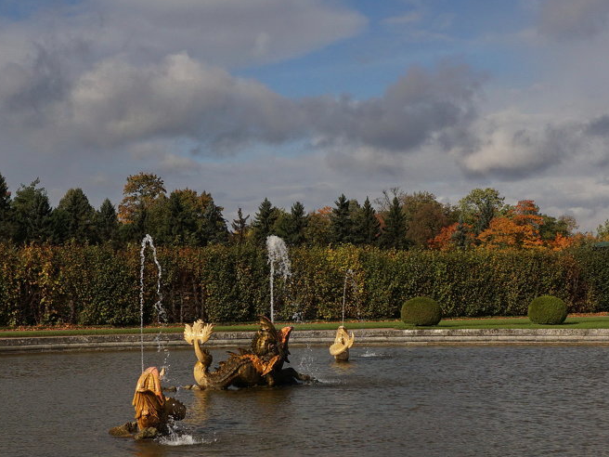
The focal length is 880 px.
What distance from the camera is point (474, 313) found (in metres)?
47.6

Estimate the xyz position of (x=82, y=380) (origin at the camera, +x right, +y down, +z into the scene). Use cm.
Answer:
(-510, 350, 2073)

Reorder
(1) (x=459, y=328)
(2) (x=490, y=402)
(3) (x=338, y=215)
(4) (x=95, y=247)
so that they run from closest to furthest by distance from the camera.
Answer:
(2) (x=490, y=402)
(1) (x=459, y=328)
(4) (x=95, y=247)
(3) (x=338, y=215)

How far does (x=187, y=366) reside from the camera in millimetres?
23833

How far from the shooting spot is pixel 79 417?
49.5 feet

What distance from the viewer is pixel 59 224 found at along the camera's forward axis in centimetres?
7728

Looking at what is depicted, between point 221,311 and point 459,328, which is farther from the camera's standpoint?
point 221,311

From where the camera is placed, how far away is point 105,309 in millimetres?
41732

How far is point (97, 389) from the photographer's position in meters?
18.9

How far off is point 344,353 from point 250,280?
19992 millimetres

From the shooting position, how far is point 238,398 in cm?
1757

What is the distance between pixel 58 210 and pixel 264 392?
64635 mm

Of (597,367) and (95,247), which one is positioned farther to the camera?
(95,247)

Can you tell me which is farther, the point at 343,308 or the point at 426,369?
the point at 343,308

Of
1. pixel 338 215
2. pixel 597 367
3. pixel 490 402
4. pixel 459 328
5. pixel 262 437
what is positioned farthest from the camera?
pixel 338 215

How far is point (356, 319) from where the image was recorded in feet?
148

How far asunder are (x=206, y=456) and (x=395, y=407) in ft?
16.0

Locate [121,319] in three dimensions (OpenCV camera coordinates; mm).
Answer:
(-8532, 4278, 41961)

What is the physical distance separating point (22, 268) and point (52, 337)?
450 inches

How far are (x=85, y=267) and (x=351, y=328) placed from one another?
13.0 m

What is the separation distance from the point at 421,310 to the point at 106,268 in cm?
1509

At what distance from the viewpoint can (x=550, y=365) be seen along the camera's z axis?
73.2 ft

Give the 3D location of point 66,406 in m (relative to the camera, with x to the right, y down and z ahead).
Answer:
(-4.32, 3.24, 16.44)
